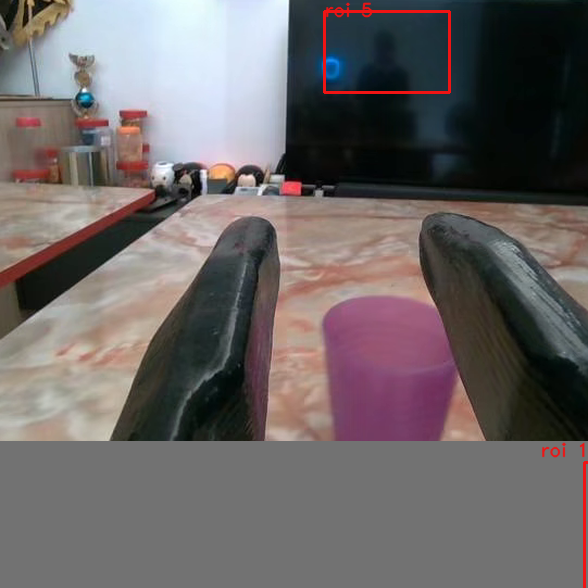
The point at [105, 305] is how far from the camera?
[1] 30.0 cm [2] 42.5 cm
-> [2] 42.5 cm
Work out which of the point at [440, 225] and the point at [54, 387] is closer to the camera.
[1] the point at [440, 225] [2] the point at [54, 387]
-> [1] the point at [440, 225]
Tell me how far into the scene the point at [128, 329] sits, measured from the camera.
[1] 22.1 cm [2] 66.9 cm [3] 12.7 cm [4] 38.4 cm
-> [4] 38.4 cm
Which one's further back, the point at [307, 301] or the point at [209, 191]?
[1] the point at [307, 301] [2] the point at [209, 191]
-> [2] the point at [209, 191]
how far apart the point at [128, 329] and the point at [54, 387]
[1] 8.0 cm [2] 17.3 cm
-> [1] 8.0 cm
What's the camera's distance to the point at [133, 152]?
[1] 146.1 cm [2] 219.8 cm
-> [1] 146.1 cm
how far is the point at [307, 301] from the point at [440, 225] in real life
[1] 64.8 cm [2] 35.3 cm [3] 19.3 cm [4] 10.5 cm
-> [2] 35.3 cm
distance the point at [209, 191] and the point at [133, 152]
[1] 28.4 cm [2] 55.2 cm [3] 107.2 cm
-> [1] 28.4 cm
